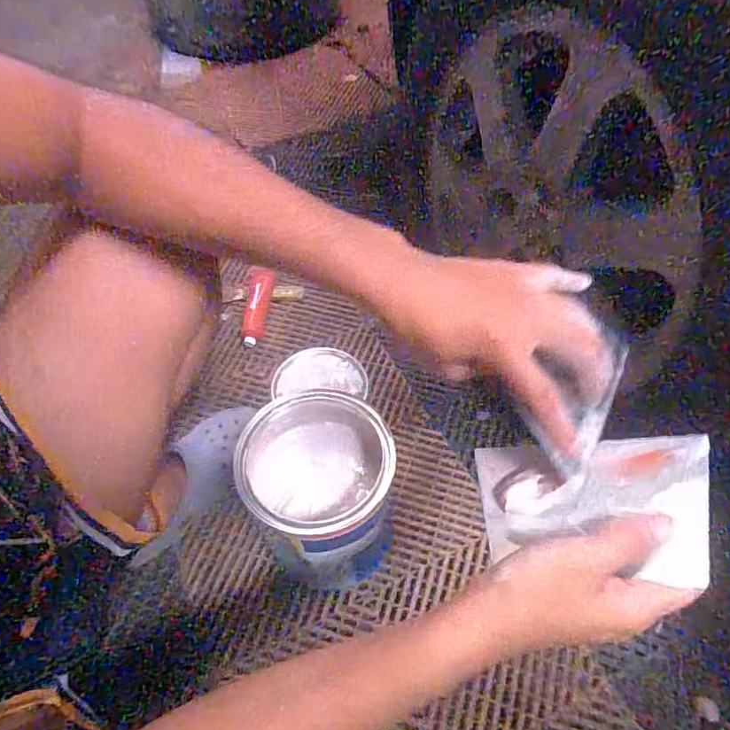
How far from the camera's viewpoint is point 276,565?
64.6cm

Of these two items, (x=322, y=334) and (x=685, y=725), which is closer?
(x=685, y=725)

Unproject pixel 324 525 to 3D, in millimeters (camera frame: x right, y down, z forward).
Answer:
(-39, 153, 478)

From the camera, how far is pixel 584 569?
11.02 inches

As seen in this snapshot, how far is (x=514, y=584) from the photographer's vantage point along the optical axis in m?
0.285

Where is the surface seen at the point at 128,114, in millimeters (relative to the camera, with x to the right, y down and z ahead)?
(-151, -158, 333)

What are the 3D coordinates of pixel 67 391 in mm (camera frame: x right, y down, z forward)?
(-270, 24, 457)

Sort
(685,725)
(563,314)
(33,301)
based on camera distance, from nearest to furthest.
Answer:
(563,314) < (33,301) < (685,725)

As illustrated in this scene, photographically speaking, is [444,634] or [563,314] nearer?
[444,634]

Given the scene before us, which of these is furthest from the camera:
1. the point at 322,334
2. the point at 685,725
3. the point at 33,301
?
the point at 322,334

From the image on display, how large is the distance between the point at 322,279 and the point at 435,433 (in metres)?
0.462

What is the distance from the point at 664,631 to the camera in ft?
1.906

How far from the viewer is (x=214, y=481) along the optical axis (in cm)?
67.9

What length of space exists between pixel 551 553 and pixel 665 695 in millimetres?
430

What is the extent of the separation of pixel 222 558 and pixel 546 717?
0.416m

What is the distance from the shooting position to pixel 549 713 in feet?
1.799

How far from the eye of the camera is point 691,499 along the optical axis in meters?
0.317

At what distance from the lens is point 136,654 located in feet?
1.876

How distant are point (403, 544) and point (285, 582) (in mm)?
159

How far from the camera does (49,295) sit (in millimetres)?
424

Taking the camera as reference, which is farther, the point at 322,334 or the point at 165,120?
the point at 322,334

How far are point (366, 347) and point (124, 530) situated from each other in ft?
1.578

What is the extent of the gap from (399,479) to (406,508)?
0.043 meters
